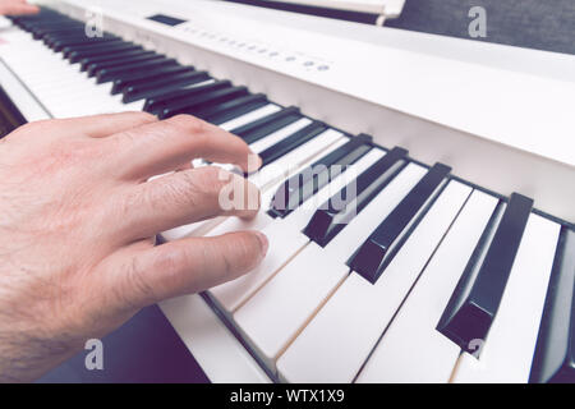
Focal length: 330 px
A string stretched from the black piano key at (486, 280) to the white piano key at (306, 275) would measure 0.089 m.
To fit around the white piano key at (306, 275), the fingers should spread 0.025 m.
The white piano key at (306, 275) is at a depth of 0.179 m.
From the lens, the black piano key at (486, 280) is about 0.164 m away.
